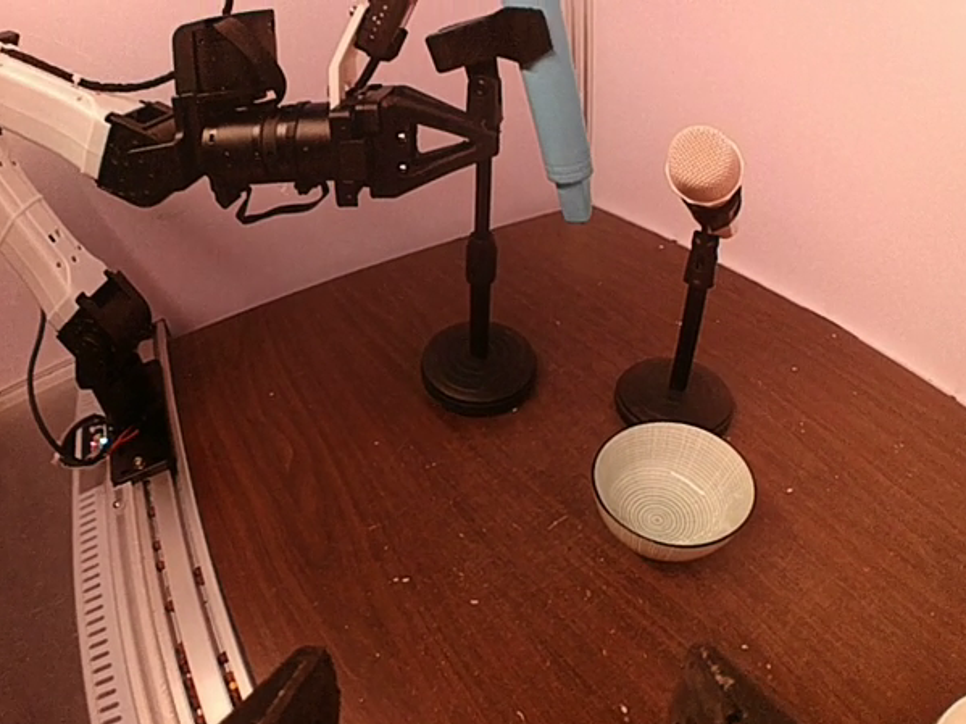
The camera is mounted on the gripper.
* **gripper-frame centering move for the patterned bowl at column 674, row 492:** right: 13.0cm, down: 14.1cm
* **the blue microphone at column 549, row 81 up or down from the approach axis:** up
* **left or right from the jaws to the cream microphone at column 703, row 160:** right
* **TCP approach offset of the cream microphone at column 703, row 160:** 25.2cm
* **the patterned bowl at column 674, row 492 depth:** 38.5cm
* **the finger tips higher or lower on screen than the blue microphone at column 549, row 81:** lower
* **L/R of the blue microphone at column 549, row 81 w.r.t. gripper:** right
